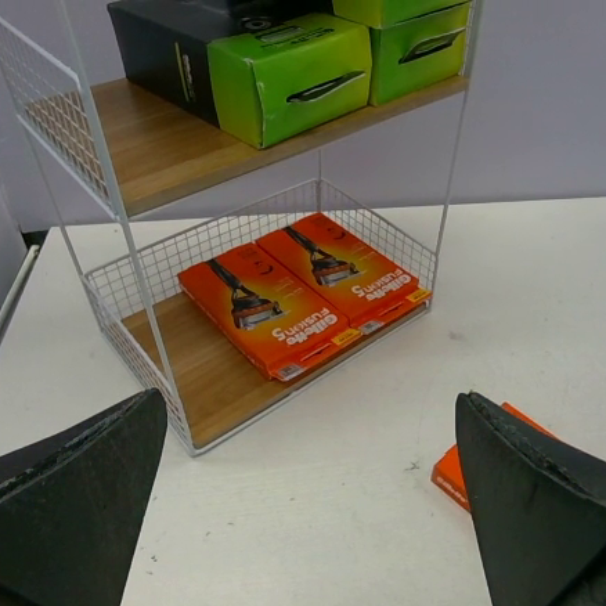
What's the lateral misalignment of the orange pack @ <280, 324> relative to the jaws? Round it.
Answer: It comes to 5 cm to the left.
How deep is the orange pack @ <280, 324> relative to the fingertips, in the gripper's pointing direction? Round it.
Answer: About 27 cm along the axis.
